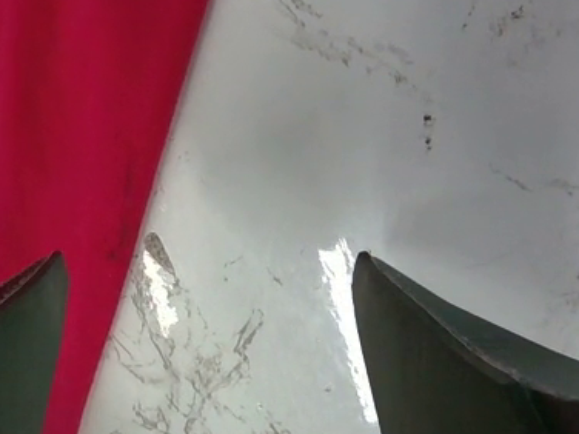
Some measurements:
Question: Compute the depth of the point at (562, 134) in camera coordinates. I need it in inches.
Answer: Maybe 5.7 inches.

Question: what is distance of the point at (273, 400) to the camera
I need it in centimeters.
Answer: 19.5 centimeters from the camera.

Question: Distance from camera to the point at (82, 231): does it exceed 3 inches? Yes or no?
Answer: yes

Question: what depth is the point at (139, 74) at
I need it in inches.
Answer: It's 6.6 inches away.

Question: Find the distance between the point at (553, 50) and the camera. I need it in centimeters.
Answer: The camera is 14.0 centimeters from the point at (553, 50).

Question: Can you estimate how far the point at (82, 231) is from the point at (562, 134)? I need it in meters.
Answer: That's roughly 0.141 meters.

